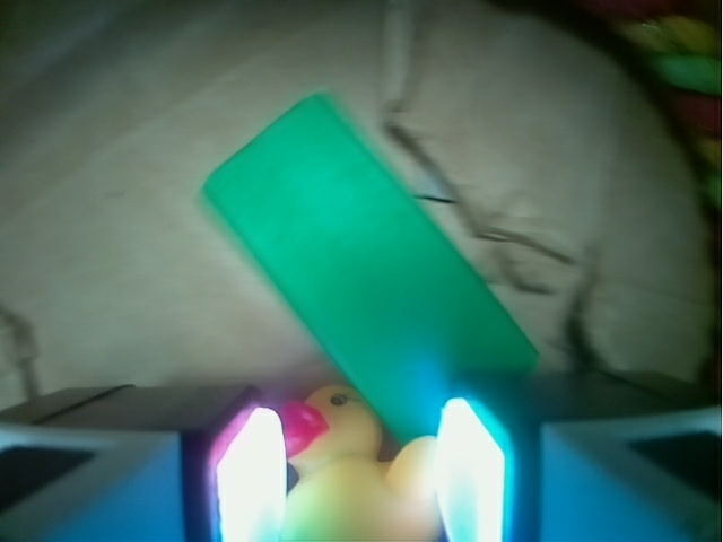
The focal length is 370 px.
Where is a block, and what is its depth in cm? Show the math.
Location: (362, 283)
Edge pixels: (304, 325), (432, 222)
Size in the image = sqrt((432 - 304)^2 + (325 - 222)^2) = 164 px
True size: about 2.7 cm
Distance from the camera = focal length * true size / size in the image = 370 * 2.7 / 164 = 6.1 cm
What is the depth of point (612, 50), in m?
0.07
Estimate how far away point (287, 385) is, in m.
0.07
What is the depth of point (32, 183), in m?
0.08
